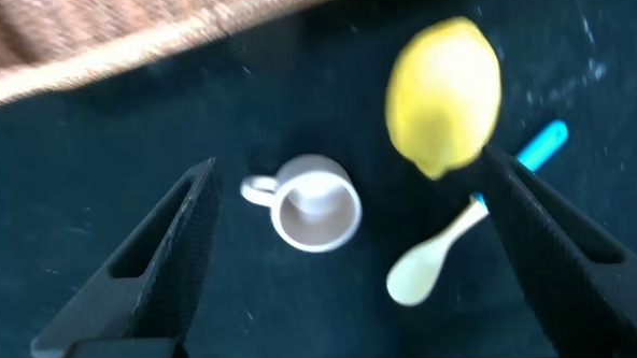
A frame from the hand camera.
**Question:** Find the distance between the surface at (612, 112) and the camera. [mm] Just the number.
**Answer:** 254

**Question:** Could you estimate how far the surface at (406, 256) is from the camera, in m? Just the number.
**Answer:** 0.278

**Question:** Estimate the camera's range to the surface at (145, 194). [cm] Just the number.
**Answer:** 24.2

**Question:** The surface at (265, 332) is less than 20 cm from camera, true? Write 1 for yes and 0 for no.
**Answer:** 0

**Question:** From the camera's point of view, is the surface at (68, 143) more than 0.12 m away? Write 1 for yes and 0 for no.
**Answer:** 1

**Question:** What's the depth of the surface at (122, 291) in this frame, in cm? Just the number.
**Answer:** 7.2

